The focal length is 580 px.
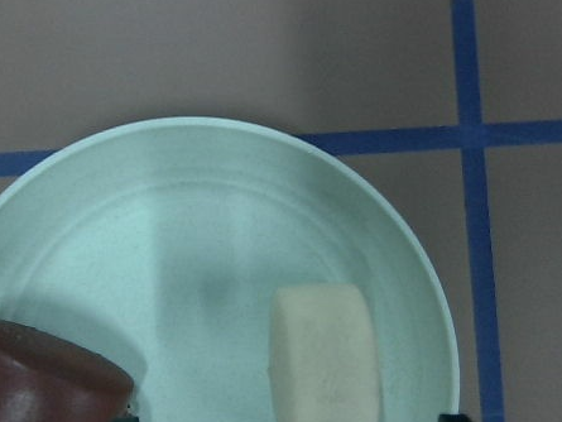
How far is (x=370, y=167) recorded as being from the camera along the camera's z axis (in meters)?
0.25

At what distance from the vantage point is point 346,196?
229 millimetres

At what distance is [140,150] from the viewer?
221 mm

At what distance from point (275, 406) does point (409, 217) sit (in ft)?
0.31

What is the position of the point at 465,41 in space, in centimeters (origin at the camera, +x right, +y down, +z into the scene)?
(7.7, -7.1, 25.3)

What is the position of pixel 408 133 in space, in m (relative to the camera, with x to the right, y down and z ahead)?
(0.053, -0.032, 0.249)

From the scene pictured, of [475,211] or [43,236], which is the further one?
[475,211]

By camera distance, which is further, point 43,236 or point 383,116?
point 383,116

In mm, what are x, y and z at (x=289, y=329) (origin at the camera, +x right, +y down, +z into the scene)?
(3, 44, 215)

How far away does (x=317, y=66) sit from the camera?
0.808ft

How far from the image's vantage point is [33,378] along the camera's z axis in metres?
0.19

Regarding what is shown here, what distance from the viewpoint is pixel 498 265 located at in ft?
0.82

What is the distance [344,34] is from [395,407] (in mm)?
154

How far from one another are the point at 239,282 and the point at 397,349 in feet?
0.23

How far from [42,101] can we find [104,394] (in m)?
0.12

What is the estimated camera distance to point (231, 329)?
236 mm

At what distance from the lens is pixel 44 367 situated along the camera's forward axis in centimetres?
19.2

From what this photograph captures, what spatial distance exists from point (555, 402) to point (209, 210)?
166 mm

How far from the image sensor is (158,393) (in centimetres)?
23.2
